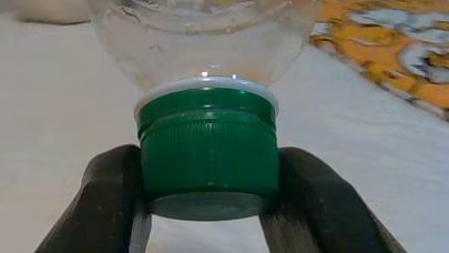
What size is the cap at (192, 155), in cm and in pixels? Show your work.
Physical size ≈ 2.7 cm
Edge pixels: (141, 161), (277, 147)
Size in the image = √((277 − 141)² + (161 − 147)²) = 137 px
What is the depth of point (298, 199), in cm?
8.0
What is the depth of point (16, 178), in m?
0.44
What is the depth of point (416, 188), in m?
0.43
